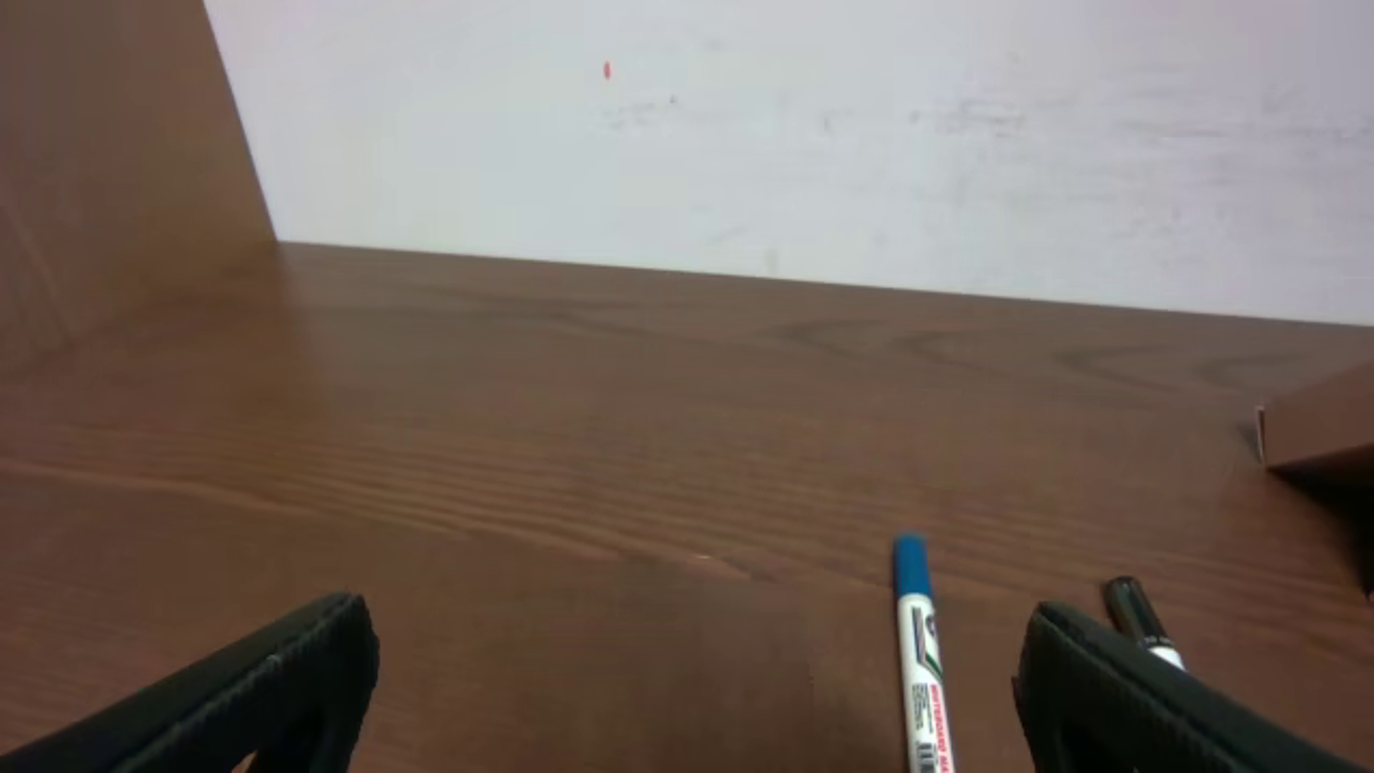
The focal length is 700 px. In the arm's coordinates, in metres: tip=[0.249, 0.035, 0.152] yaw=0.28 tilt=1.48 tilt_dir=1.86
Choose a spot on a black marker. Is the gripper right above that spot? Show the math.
Black marker: at (1128, 604)
Going straight down, the gripper lands: below the picture
Error right in the picture ≈ 0.189 m
Error up in the picture ≈ 0.143 m
Picture right, in the arm's axes = (cos(yaw), sin(yaw)) = (cos(0.28), sin(0.28)) = (0.961, 0.276)
Picture up, in the arm's axes = (-sin(yaw), cos(yaw)) = (-0.276, 0.961)
Move = error right · picture right + error up · picture up = 0.189 · (0.961, 0.276) + 0.143 · (-0.276, 0.961) = (0.142, 0.190) m
Goal = tip + move = (0.249, 0.035) + (0.142, 0.190) = (0.391, 0.225) m
Length of the move = √(0.142² + 0.190²) = 0.237 m
Lined up (within 0.02 m)? 0.237 ≥ 0.02, so no
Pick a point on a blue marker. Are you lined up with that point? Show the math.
Blue marker: at (924, 675)
Going straight down, the gripper lands: below the picture
Error right in the picture ≈ 0.089 m
Error up in the picture ≈ 0.103 m
Picture right, in the arm's axes = (cos(yaw), sin(yaw)) = (cos(0.28), sin(0.28)) = (0.961, 0.276)
Picture up, in the arm's axes = (-sin(yaw), cos(yaw)) = (-0.276, 0.961)
Move = error right · picture right + error up · picture up = 0.089 · (0.961, 0.276) + 0.103 · (-0.276, 0.961) = (0.057, 0.124) m
Goal = tip + move = (0.249, 0.035) + (0.057, 0.124) = (0.306, 0.159) m
Length of the move = √(0.057² + 0.124²) = 0.136 m
Lined up (within 0.02 m)? 0.136 ≥ 0.02, so no
